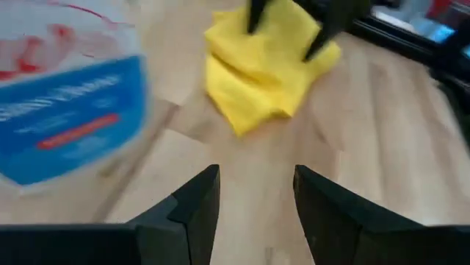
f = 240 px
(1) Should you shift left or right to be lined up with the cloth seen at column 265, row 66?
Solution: right
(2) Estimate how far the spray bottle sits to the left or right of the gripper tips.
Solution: left by 108 millimeters
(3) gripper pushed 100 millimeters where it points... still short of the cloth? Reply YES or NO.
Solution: YES
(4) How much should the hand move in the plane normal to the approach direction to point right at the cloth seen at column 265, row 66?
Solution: right by 21 millimeters and up by 36 millimeters
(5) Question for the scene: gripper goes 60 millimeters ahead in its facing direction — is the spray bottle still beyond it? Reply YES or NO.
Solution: NO
